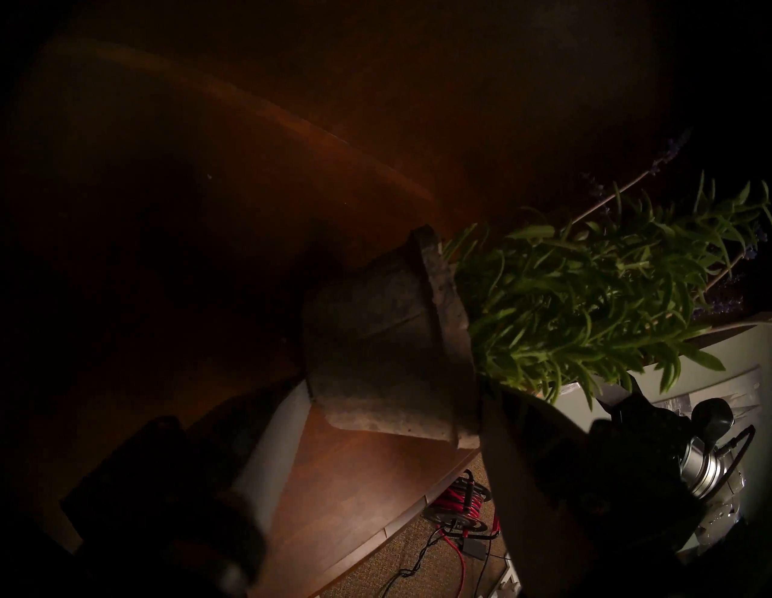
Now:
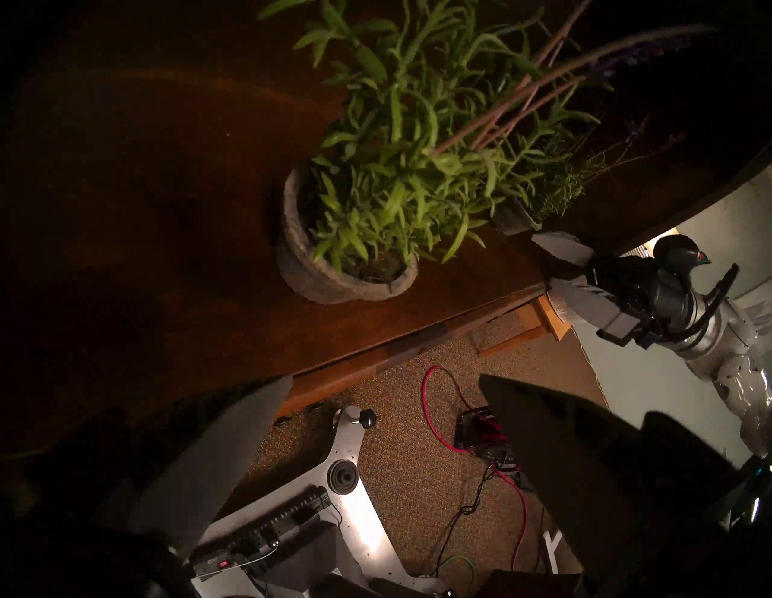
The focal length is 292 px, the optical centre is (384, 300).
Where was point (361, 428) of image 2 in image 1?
hidden
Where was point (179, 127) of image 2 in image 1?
[132, 152]
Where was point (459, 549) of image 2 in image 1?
out of view
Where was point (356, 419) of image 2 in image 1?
hidden
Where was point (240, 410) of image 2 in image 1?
on the gripper
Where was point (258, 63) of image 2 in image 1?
[281, 71]
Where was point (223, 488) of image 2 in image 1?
on the gripper
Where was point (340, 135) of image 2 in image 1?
moved
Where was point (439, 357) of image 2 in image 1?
hidden
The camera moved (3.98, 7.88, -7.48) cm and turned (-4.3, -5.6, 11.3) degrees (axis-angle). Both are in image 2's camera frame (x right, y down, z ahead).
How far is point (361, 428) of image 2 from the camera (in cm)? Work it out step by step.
Match in image 1: hidden, so can't triangulate
Depth ≈ 90.7 cm
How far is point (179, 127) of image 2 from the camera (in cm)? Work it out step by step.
Match in image 1: (132, 152)
Lens distortion: too large to triangulate
Depth ≈ 19.3 cm
